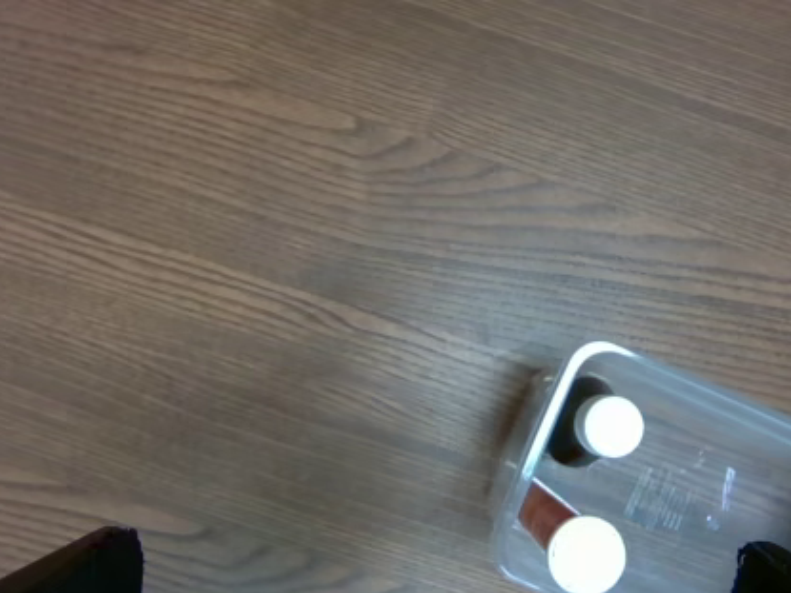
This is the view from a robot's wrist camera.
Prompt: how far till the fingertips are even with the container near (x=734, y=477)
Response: 27 cm

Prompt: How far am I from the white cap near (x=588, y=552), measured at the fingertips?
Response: 19 cm

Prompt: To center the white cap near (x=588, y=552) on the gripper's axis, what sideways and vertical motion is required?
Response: 7 cm to the right, then 12 cm down

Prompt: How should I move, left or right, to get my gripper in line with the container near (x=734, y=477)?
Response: right

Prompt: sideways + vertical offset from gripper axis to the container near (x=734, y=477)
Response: 20 cm to the right, then 19 cm down

